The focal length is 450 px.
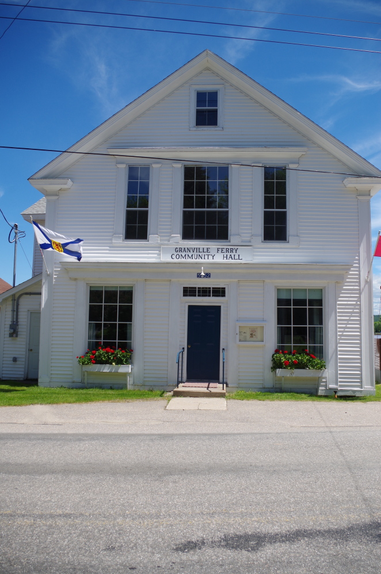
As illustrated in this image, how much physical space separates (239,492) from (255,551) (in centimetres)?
126

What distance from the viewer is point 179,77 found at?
13508 millimetres

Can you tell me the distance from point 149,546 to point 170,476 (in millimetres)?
1679

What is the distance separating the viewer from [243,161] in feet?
43.4

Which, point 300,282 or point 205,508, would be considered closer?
point 205,508

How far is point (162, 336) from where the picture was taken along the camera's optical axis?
1278 cm

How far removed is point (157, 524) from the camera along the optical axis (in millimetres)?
4188

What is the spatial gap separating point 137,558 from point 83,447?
3.38 m

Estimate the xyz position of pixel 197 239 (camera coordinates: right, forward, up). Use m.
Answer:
(0.21, 13.19, 1.39)

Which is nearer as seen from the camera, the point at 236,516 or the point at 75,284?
the point at 236,516

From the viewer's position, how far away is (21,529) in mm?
4082

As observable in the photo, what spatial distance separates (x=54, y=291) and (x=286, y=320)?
22.1 feet

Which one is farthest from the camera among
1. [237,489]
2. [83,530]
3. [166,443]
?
[166,443]

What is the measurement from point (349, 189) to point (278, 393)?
20.1ft

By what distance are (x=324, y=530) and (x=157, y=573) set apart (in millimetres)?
1609

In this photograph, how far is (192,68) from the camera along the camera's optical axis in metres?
13.5

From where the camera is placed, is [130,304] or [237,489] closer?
[237,489]

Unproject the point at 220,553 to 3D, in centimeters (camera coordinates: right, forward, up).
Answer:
(24, 370, -218)

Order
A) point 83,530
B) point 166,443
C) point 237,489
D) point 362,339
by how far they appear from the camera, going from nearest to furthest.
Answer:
point 83,530 → point 237,489 → point 166,443 → point 362,339

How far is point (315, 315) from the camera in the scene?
1280cm

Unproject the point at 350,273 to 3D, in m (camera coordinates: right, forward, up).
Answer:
(4.49, 12.74, 0.39)

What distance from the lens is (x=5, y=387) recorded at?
12.7 metres

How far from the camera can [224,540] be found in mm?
3898
